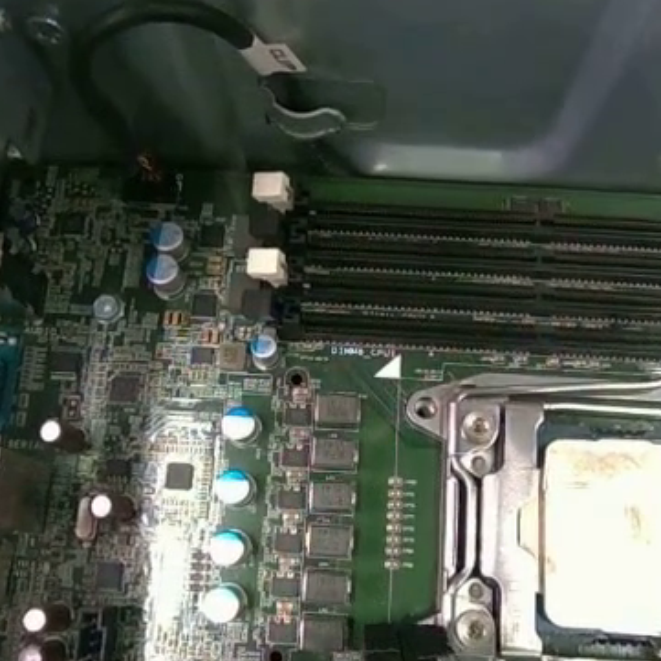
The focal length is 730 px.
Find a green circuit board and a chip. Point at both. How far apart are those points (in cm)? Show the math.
Green circuit board: pixel (149, 381), depth ~ 18.2 cm
Chip: pixel (328, 541), depth ~ 16.6 cm
Offset across the image ~ 5.8 cm
Depth offset = 18.2 - 16.6 = 1.6 cm
Distance = sqrt(offset across the image**2 + depth offset**2) = sqrt(5.8**2 + 1.6**2) = 6.0 cm
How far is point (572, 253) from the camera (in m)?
0.19
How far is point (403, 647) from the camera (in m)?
0.14
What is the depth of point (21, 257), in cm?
17.4
